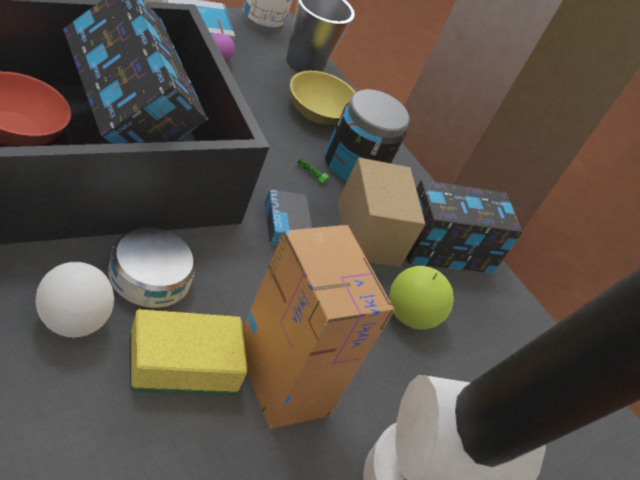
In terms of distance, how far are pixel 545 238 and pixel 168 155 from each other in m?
2.048

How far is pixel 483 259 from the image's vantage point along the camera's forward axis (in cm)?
101.0

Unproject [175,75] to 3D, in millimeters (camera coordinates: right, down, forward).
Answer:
(-150, -171, 850)

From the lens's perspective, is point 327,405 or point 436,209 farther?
point 436,209

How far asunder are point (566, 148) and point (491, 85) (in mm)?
497

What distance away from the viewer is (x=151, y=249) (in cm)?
83.3

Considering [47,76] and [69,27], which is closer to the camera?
[69,27]

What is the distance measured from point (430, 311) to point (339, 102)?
402 mm

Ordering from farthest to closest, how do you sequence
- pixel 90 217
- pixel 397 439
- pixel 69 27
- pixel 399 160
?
pixel 399 160
pixel 69 27
pixel 90 217
pixel 397 439

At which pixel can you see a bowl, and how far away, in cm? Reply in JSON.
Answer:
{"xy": [320, 96], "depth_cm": 116.7}

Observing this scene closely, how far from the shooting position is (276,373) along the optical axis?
75.2 centimetres

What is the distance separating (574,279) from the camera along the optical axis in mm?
2567

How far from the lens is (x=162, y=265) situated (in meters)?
0.823

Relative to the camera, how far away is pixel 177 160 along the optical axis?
2.723 ft

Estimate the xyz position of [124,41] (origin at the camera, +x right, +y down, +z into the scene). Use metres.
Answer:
(-0.207, -0.211, 0.869)

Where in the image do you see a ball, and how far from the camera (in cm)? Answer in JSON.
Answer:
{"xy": [74, 299], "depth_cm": 72.9}

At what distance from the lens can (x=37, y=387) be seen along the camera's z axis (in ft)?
2.389

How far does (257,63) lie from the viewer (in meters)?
1.184

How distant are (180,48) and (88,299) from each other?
16.68 inches
